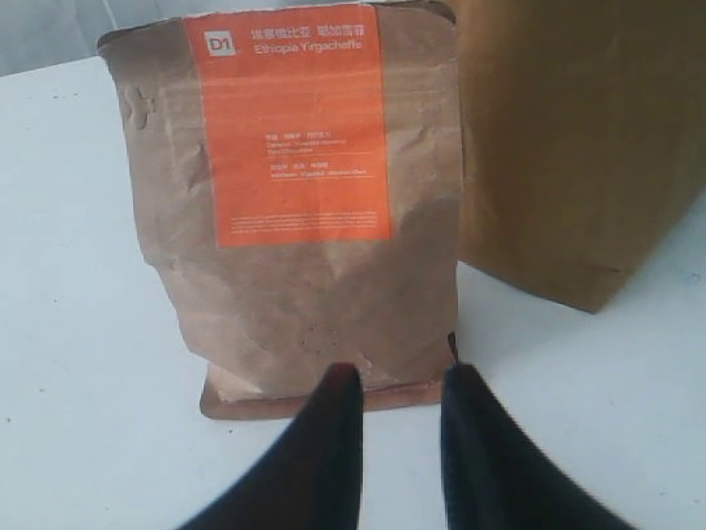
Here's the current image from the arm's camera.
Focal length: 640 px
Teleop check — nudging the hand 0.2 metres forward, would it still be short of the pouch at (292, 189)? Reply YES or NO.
NO
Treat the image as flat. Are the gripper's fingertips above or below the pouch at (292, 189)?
below
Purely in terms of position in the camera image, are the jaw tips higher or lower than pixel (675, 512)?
higher
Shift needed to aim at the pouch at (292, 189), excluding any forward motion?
0.039 metres to the left, 0.005 metres up
